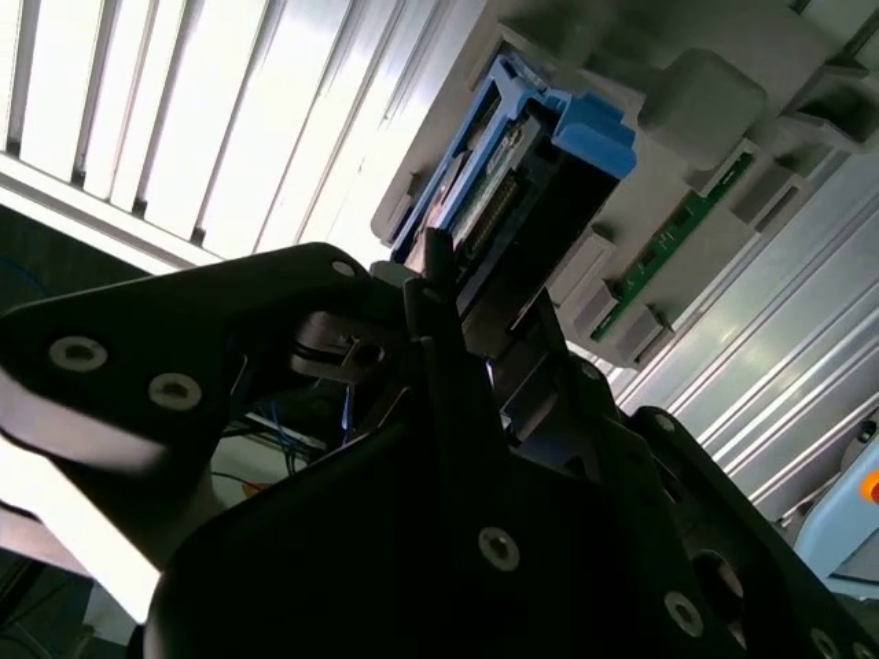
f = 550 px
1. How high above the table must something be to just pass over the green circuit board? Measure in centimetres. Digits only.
2.8
